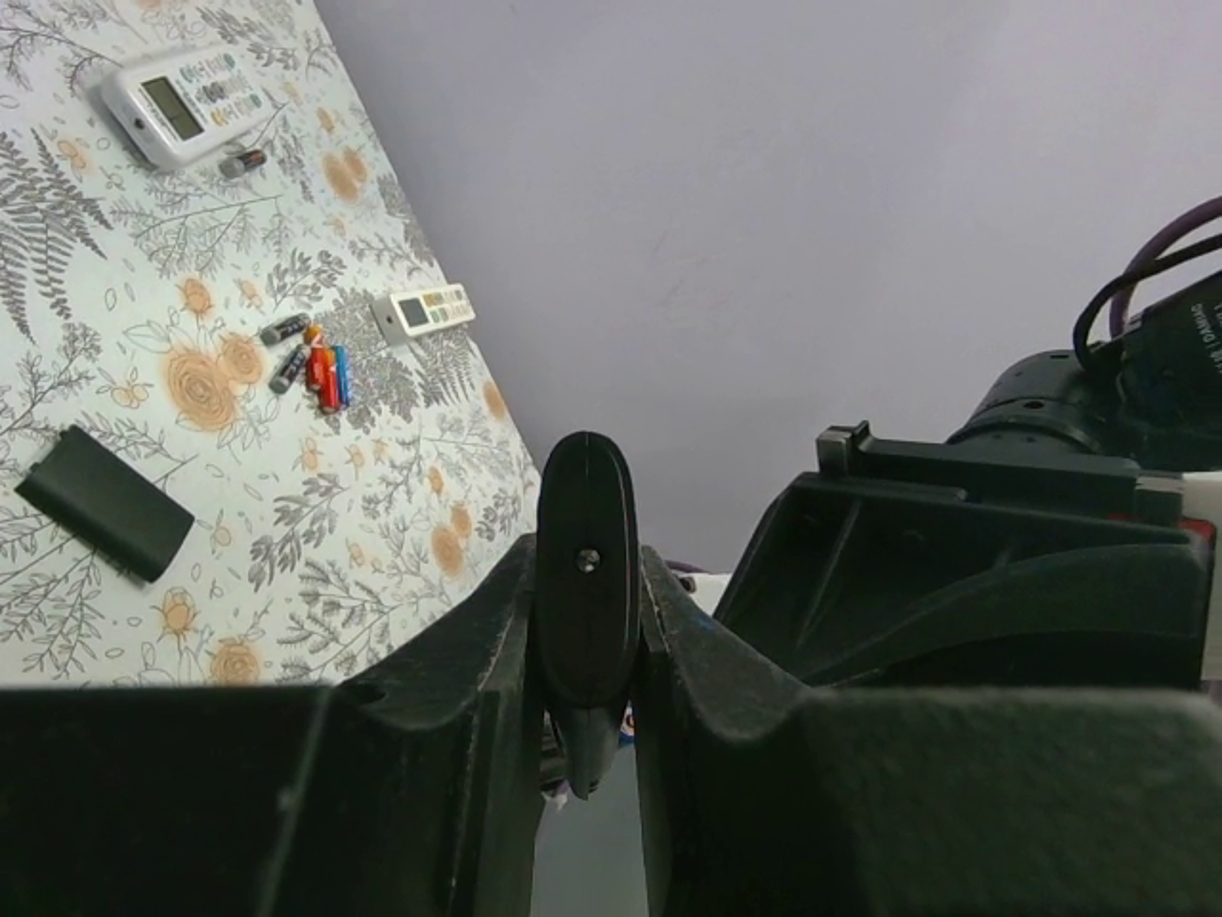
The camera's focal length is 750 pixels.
### Set the gripper width for the small black cover at (83, 486): how wide is it? Report lengths in mm. Digits only.
35

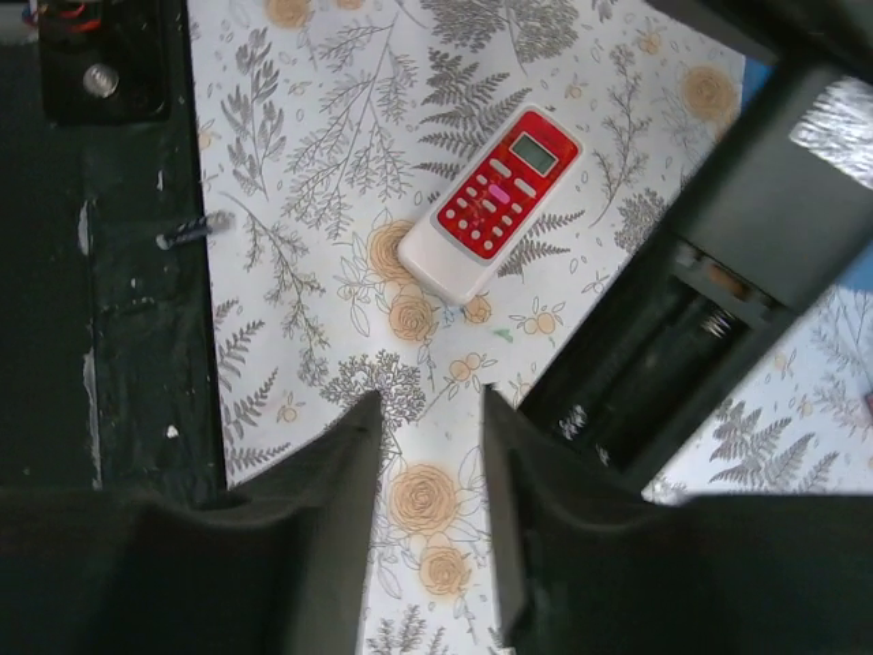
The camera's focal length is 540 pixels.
### Set the gripper width for the remote control at (456, 249): how wide is it? Report lengths in mm. Digits only.
51

